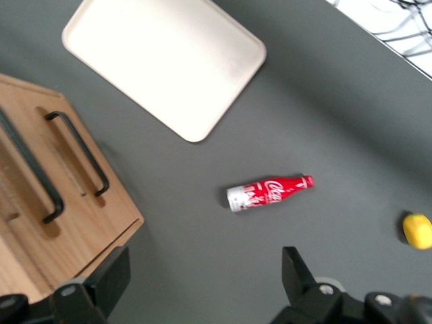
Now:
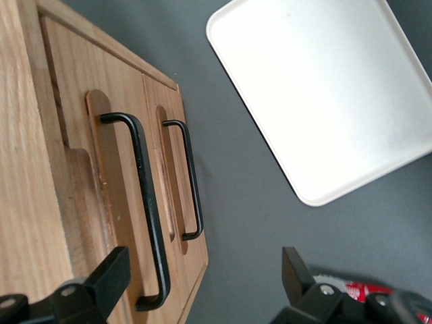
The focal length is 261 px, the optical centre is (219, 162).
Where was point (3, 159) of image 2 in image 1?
out of view
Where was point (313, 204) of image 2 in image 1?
[199, 140]
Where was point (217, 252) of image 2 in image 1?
[148, 209]
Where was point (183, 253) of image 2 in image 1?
[101, 206]
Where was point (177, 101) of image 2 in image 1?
[62, 104]
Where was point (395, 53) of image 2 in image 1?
[205, 11]
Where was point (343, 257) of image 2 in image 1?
[238, 170]
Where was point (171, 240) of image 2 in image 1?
[82, 196]
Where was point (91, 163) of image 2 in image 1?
out of view
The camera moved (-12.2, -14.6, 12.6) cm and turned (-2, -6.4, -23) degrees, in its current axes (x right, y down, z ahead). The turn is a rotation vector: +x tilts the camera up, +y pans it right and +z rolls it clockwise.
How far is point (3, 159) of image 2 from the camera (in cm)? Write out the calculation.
Match in image 1: out of view, so can't triangulate
Depth ≈ 16.4 cm
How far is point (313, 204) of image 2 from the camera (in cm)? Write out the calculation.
Match in image 1: (199, 140)
Lens distortion: small
With the camera's turn undone = (199, 140) rotated by (2, 6.4, 23) degrees = (239, 131)
Disparity in x = 239 - 313 = -74 px
Pixels from centre = 239 - 219 = 20 px
Depth = (focal length × move right - pixels from centre × move ahead) / disparity = (261 × (-12.2) - 20 × 12.6) / (-74) = (-3184.2 - 252) / (-74) = -3436.2 / (-74) = 46.4 cm
